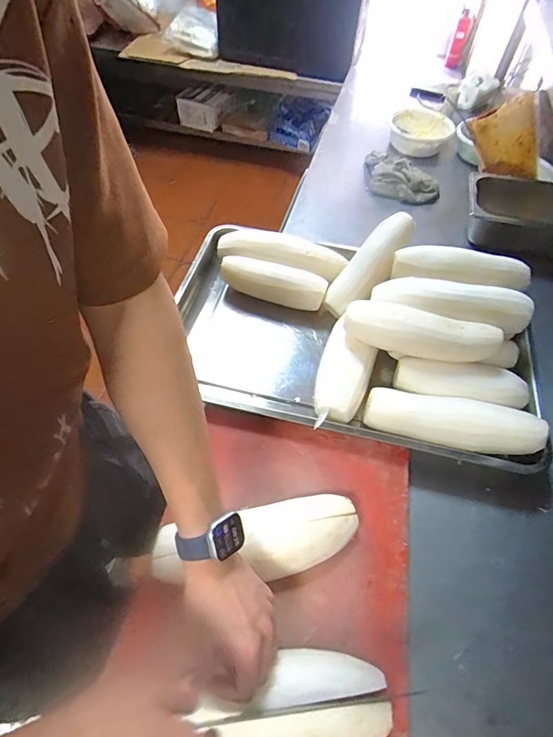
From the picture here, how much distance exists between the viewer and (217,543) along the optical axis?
375 millimetres

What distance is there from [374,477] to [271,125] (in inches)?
100.68

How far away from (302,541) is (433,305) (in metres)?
0.383

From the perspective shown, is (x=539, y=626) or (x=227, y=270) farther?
(x=227, y=270)

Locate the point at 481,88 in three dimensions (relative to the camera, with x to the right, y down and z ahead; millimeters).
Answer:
(605, -826, 1216)

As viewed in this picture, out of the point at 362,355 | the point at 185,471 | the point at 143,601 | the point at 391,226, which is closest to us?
the point at 185,471

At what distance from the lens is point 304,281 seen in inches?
28.31

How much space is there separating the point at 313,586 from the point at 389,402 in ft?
0.836

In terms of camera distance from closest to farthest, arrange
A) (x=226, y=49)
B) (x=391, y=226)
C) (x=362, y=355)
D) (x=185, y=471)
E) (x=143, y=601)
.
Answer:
(x=185, y=471) < (x=143, y=601) < (x=362, y=355) < (x=391, y=226) < (x=226, y=49)

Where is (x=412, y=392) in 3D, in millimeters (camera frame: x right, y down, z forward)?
(193, 34, 582)

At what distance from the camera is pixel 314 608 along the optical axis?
0.461 m

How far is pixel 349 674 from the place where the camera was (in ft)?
1.343

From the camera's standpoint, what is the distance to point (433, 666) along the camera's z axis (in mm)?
447

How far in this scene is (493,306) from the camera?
58.9 centimetres

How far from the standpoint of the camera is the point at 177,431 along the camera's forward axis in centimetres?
36.5

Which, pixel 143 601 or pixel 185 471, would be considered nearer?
pixel 185 471

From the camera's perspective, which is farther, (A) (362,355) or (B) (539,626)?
(A) (362,355)

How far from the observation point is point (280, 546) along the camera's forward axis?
18.18 inches

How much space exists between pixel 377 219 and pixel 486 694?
929 millimetres

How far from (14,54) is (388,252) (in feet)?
2.033

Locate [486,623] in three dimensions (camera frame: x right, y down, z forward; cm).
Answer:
(24.0, 29.2, 47.1)

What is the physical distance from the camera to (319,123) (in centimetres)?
236.1

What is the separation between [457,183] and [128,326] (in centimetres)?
104.4
